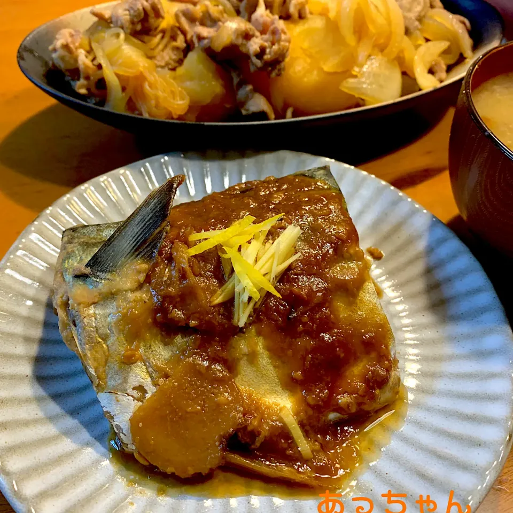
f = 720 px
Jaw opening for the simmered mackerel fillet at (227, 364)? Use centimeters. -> 9.3
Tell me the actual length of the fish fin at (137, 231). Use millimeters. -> 45
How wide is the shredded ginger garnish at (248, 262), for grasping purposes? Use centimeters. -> 3.2
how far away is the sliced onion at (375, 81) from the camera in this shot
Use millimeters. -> 347
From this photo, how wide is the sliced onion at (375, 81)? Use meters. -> 0.022
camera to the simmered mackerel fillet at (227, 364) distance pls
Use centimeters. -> 23.3
